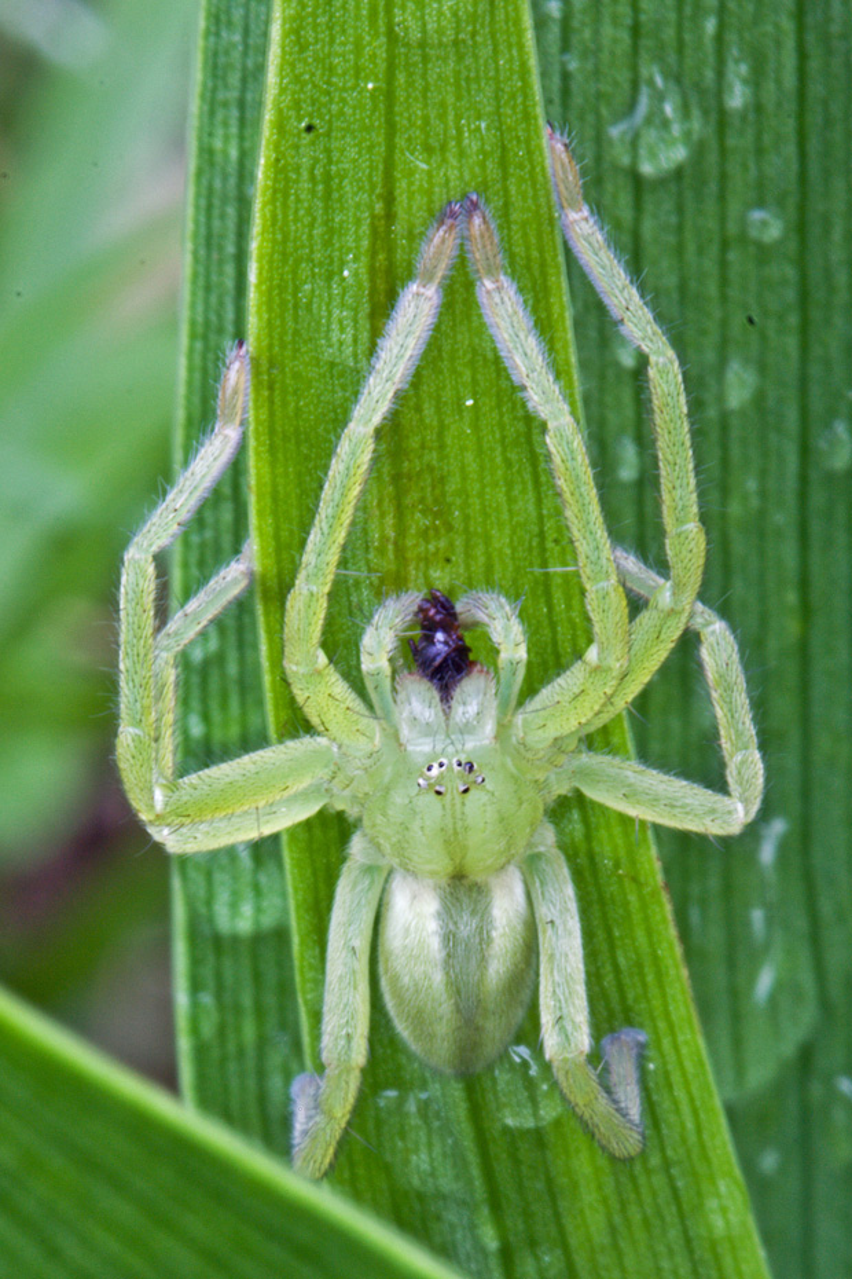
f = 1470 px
Q: Is the breadth of the green spider smaller than 1 centimeter?
A: No.
Q: Measure the green spider for me, longest side. Use centimetres. Leave out the unit.
A: 3.4
